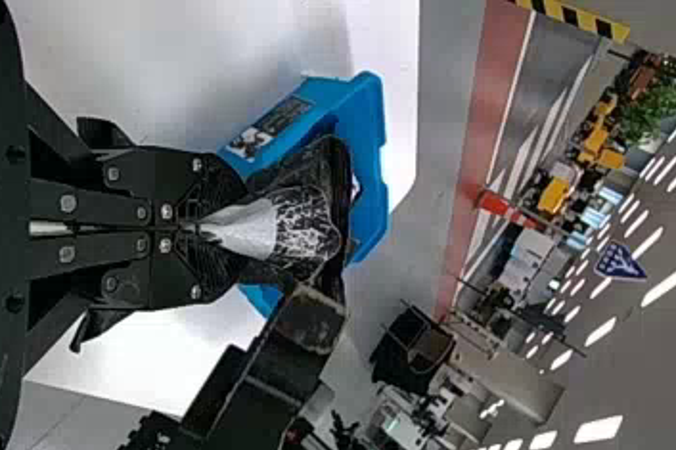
Question: If this photo were mirrored horizontally, which would appear on the left, the cone at (x=493, y=202) or the blue sign at (x=621, y=261)?
A) the cone B) the blue sign
Answer: B

Question: Which way, left or right, should the cone at (x=493, y=202) be pushed, as seen from the camera, to bring it to the middle of the picture?
A) right B) left
Answer: B

Question: Measuring x from the photo's centre, increasing to the right, is the blue sign at (x=621, y=261)'s horizontal error negative or positive?
A) negative B) positive
Answer: B

Question: If you read the image row by row starting at the top edge, which of the blue sign at (x=621, y=261) or the plant at (x=652, y=110) comes up first?
A) the plant B) the blue sign
Answer: A

Question: Suppose someone stood far beyond both objects, looking straight back toward the camera. Which would be farther from them, the plant at (x=652, y=110) or the cone at (x=493, y=202)?
A) the cone B) the plant
Answer: A

Question: In a horizontally flipped, selfie-style version of this photo, is the plant at (x=652, y=110) on the right or left?
A) right B) left
Answer: B

